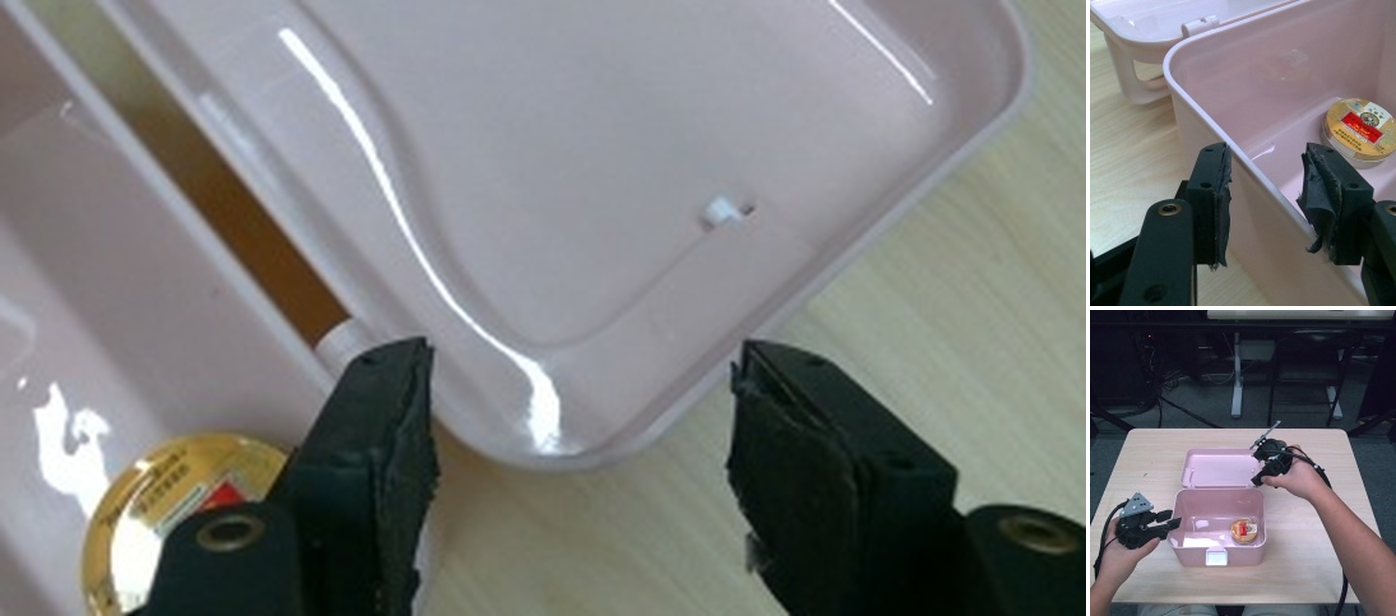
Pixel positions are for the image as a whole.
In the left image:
Operator: From the camera, how far is the surface at x=833, y=206?
Robot: 17.5 cm.
Operator: Identify whichever of the surface at x=180, y=446 and the open lid located at x=761, y=151 lies farther from the camera.
Robot: The surface at x=180, y=446.
Operator: closer to camera: the surface at x=289, y=406 or the surface at x=618, y=310?
Robot: The surface at x=618, y=310.
Operator: Estimate the distance between the camera and the surface at x=866, y=367.
Robot: 26.1 cm.
Operator: What is the distance between the camera and the surface at x=83, y=130?
Robot: 26.2 cm.
Operator: How far from the open lid located at x=761, y=151 is the surface at x=866, y=367?
Robot: 11.2 cm.
Operator: From this vantage point, how far off is the surface at x=55, y=174?
Robot: 25.7 cm.
Operator: What distance separates the surface at x=180, y=446 from the surface at x=289, y=406?
Robot: 3.6 cm.
